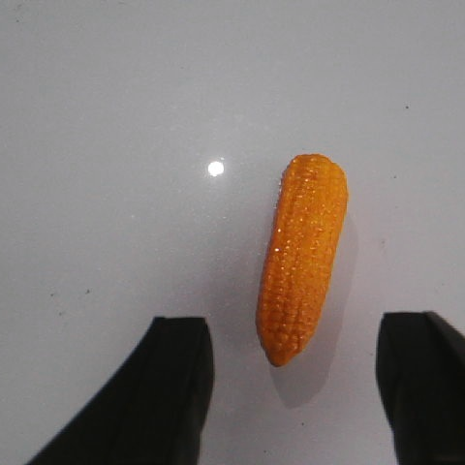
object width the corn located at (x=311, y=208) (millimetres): 39
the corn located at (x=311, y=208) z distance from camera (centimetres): 29.1
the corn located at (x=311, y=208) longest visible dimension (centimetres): 13.3
